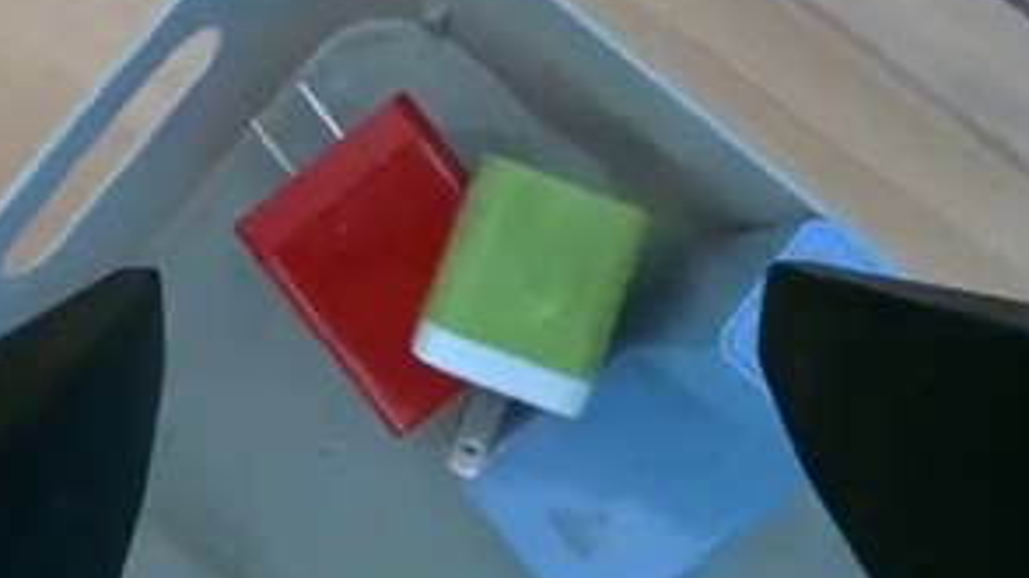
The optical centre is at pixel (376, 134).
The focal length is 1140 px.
**where is the red charger relative to the camera? answer as x, y, z in metres, using x right, y down, z forward.**
(-0.005, 0.021, 0.229)

